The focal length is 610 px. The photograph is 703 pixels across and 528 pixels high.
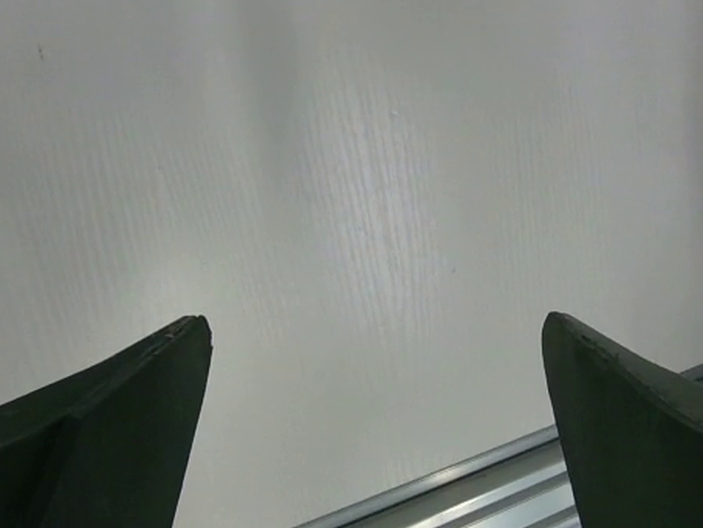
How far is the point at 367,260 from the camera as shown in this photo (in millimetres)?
332

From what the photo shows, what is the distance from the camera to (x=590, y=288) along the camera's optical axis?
15.48 inches

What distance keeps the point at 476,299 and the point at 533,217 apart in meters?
0.061

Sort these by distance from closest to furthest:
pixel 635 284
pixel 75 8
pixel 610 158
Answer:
pixel 75 8 → pixel 610 158 → pixel 635 284

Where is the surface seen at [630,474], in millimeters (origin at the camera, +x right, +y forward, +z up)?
(45, 95, -34)

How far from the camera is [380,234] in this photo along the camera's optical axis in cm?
33.1

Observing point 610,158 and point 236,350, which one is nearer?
point 236,350

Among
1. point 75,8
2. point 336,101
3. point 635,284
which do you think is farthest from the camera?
point 635,284

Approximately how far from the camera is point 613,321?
406mm

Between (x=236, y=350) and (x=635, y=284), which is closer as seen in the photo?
(x=236, y=350)

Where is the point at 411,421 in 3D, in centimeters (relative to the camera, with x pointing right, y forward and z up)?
(3.6, 36.5, -9.5)

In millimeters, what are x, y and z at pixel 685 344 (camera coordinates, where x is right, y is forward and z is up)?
(246, 437, -59)

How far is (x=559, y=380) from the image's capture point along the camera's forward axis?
0.133 metres

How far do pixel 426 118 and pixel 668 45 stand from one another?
0.180 metres

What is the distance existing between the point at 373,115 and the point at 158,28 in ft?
0.367

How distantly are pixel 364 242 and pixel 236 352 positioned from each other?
8.9cm

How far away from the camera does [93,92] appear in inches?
10.53

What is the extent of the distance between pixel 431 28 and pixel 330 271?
140 mm

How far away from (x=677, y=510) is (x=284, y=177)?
25.0 centimetres

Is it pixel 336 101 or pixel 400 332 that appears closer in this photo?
pixel 336 101

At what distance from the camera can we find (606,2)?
0.352m

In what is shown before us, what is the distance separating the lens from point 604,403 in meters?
0.106

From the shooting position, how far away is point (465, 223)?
0.349 m
